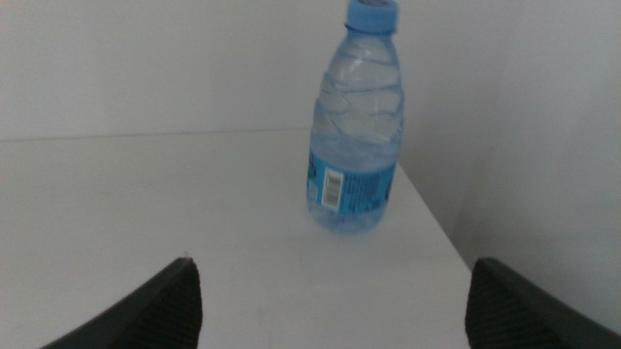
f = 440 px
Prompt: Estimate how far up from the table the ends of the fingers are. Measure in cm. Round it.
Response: Around 14 centimeters.

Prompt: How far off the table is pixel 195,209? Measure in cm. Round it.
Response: Around 0 centimeters.

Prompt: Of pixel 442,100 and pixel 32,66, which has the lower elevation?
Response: Pixel 442,100.

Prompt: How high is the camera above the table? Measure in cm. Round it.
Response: Around 23 centimeters.

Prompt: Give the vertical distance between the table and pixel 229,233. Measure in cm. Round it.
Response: Around 0 centimeters.

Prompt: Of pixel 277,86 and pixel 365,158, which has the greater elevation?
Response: Pixel 365,158.

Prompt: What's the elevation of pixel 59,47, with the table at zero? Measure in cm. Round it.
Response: Around 8 centimeters.

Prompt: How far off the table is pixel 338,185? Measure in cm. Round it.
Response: Around 5 centimeters.

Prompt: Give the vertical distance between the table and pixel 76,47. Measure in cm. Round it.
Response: Around 8 centimeters.

